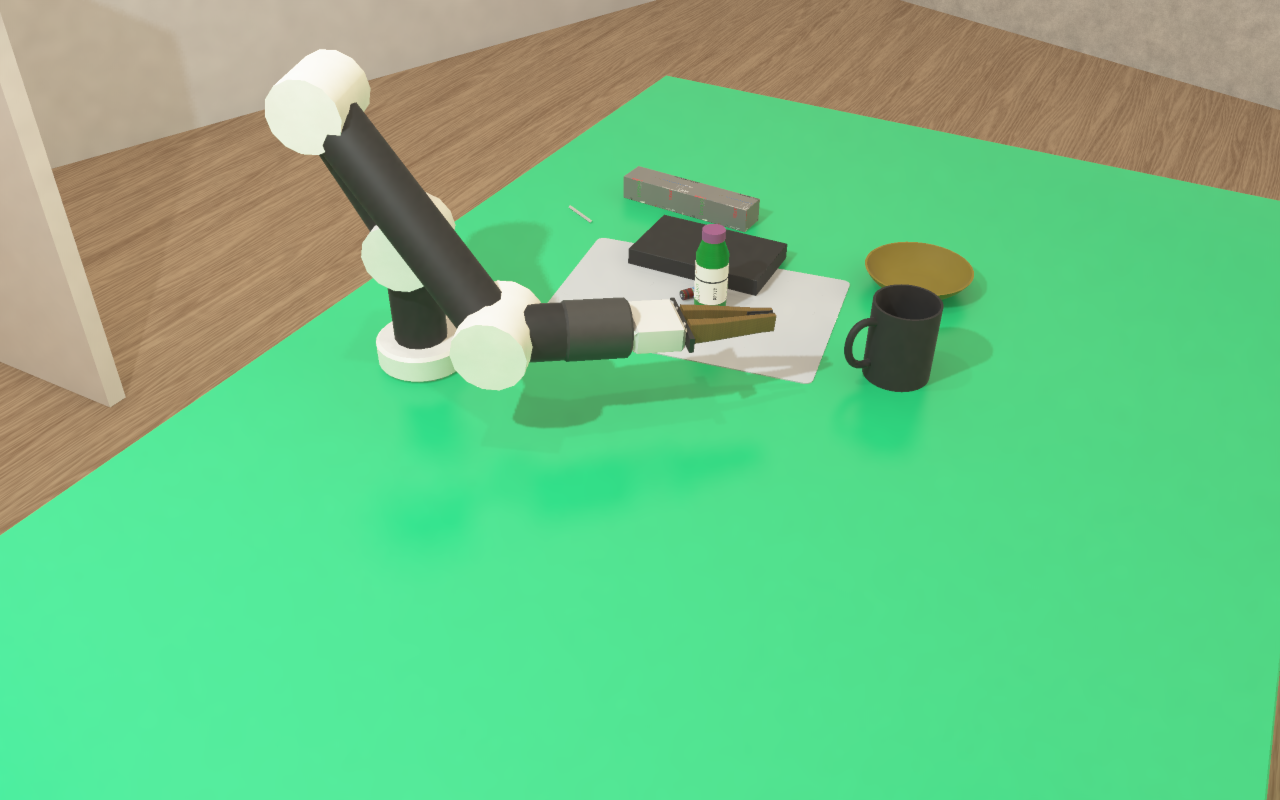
What depth would a depth sensor at the camera report for point column 443, row 320? [cm]
136 cm.

Need depth of the bottle at column 711, row 267 from the camera. [cm]
145 cm.

the mug at column 897, row 339 further than 54 cm from cam
Yep.

Report the depth value at point column 981, row 611. [cm]
107 cm.

Depth estimate for point column 496, row 274, please. [cm]
157 cm.

I wonder if point column 947, row 360 is further away from the camera than point column 676, row 147.
Nope.

Distance from the mug at column 897, row 339 to point column 443, row 320? [cm]
54 cm.

Between point column 677, row 115 and point column 641, row 331, what's closest to the camera?
Point column 641, row 331.

